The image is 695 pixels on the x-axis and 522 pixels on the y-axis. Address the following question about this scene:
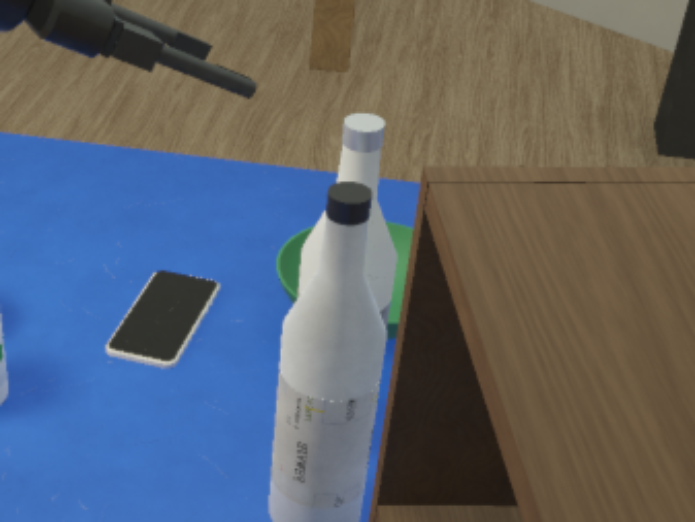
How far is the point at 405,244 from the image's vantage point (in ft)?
4.126

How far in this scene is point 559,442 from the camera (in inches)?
12.43

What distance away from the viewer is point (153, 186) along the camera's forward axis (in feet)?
4.575

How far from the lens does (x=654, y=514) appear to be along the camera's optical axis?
0.296m

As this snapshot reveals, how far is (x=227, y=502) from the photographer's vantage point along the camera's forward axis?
0.964 m

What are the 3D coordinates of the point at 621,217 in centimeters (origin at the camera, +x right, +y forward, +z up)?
(9.1, 41.7, 1.4)

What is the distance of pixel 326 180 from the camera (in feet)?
4.720

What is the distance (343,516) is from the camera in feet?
3.045

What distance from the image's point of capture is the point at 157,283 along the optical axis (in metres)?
1.210

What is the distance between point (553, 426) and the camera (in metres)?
0.321
